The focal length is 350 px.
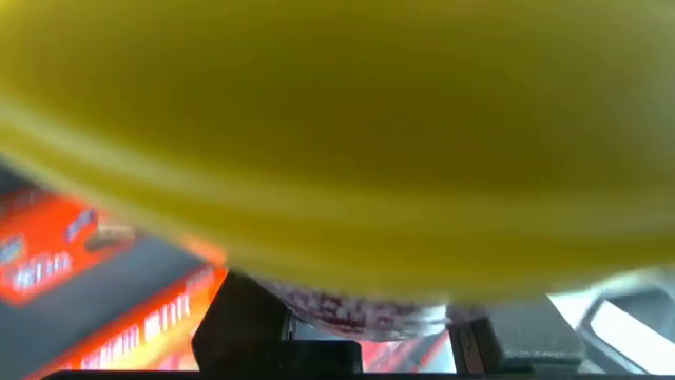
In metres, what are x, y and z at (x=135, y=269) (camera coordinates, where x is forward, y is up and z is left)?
(0.363, -0.081, 0.214)

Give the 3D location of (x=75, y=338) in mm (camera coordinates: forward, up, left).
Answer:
(315, -134, 242)

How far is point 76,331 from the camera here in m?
0.32

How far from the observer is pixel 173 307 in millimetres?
244

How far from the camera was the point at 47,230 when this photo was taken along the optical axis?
1.040ft

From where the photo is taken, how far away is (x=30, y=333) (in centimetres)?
31.5

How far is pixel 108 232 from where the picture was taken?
1.188ft

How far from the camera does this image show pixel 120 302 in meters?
0.34

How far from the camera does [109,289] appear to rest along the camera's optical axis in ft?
1.14

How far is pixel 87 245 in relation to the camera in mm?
354

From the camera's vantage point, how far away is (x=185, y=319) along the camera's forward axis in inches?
9.49

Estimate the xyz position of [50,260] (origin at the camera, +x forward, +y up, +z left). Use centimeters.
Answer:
(33.6, -6.6, 28.4)
